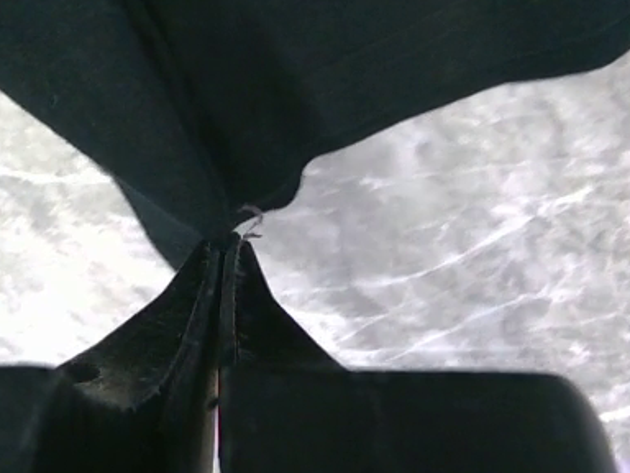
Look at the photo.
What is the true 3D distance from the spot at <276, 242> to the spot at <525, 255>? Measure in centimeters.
8.7
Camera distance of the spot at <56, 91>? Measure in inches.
6.8
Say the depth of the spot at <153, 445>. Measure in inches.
1.9
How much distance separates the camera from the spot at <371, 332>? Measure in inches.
10.2
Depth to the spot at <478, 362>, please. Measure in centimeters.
27.4
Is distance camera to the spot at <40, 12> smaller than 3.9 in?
no
